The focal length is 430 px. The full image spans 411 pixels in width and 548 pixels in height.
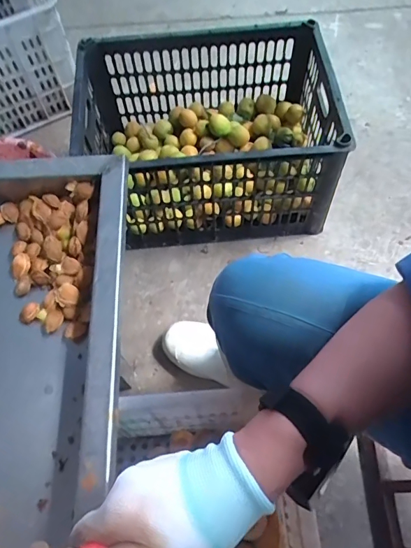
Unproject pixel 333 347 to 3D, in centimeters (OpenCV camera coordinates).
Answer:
(10.1, 5.8, 34.1)

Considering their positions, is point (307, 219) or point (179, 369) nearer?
point (179, 369)

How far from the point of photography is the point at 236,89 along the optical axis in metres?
0.993

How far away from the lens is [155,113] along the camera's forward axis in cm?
104.7

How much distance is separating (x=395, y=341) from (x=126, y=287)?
66.1 centimetres

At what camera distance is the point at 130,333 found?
2.855ft

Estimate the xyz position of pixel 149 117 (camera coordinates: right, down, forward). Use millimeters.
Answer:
(-135, -381, 1056)

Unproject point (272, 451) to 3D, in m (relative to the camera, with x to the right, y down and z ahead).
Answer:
(0.044, 0.118, 0.289)

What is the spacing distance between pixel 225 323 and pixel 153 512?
179 millimetres

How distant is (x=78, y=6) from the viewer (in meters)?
1.499

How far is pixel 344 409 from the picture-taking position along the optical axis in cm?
30.7

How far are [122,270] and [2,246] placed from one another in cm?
41.4

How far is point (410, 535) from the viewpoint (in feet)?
2.318

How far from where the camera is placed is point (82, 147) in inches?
31.32

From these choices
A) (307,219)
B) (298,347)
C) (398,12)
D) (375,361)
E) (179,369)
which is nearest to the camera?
(375,361)

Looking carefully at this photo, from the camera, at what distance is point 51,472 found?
39.7cm

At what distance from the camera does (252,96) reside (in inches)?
39.89

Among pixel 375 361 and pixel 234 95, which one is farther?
pixel 234 95

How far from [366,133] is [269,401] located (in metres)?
0.950

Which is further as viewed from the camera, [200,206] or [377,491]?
[200,206]

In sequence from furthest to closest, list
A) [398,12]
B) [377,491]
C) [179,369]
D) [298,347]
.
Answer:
[398,12]
[179,369]
[377,491]
[298,347]

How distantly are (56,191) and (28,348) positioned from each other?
19.1 centimetres

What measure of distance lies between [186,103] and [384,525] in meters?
0.922
